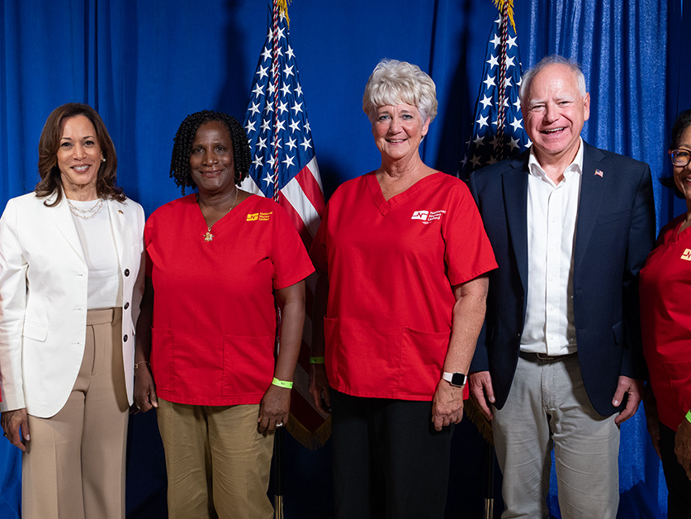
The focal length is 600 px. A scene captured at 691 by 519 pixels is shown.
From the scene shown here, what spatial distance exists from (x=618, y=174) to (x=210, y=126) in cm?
134

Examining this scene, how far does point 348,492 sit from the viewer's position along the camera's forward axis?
6.46 ft

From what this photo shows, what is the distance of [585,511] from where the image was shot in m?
1.98

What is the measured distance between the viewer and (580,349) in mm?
1894

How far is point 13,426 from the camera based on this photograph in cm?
186

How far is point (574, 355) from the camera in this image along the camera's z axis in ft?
6.42

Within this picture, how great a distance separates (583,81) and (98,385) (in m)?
1.88

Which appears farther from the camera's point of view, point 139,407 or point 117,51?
point 117,51

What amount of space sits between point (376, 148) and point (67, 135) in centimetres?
153

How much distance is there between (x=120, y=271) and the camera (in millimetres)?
2016

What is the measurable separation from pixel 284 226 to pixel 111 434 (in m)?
0.92

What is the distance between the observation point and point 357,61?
299cm

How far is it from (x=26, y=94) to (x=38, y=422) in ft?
5.85

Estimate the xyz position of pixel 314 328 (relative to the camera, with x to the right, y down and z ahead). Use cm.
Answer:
(-11, 25, 214)

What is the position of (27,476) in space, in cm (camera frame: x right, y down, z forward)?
(-104, 71, 192)

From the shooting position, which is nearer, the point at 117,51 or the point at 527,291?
the point at 527,291

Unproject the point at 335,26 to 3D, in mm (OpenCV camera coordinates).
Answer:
(-52, -1153, 2991)

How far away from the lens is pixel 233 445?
77.6 inches

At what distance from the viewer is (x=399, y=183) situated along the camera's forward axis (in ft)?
6.50

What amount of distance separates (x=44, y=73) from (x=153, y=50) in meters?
0.54
